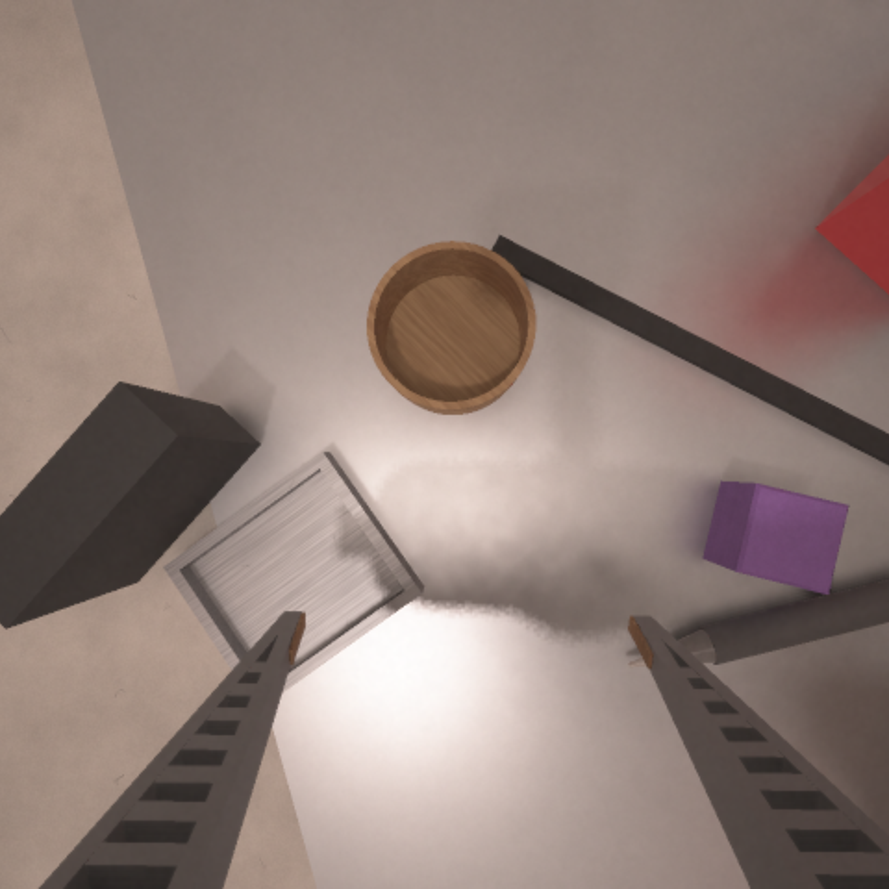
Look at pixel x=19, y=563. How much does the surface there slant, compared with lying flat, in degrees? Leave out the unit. 0
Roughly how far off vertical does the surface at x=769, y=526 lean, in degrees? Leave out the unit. 90
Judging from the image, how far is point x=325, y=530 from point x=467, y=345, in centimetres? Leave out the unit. 8.5
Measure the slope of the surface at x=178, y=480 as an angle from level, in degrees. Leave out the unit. 90
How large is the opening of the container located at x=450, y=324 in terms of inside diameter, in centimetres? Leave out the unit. 5.0
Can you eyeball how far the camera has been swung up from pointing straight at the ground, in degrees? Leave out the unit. 3
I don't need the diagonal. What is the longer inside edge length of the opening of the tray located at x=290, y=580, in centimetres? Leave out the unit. 6.3
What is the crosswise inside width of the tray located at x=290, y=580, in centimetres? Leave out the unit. 5.2
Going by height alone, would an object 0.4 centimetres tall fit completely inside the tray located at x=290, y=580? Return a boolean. true
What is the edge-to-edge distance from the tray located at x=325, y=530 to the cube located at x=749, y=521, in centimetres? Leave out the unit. 10.0
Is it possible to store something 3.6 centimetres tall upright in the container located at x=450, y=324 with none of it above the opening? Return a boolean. false
